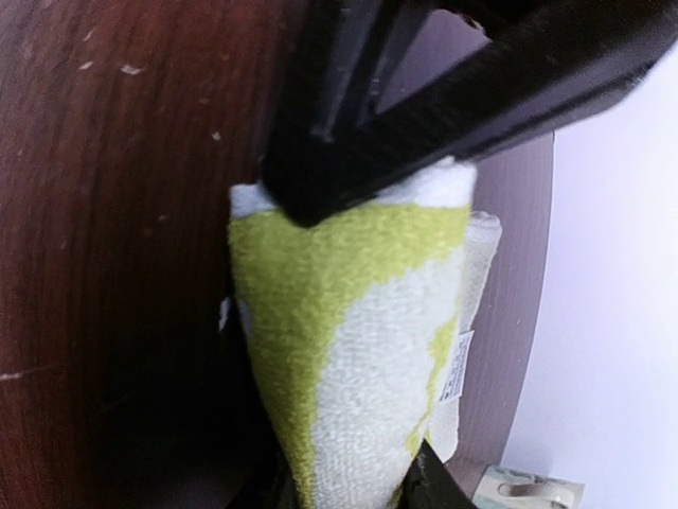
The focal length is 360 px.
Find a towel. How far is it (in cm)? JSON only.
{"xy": [350, 301], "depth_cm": 6.2}
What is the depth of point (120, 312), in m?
0.063
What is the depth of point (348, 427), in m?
0.064
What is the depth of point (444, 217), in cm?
6.3
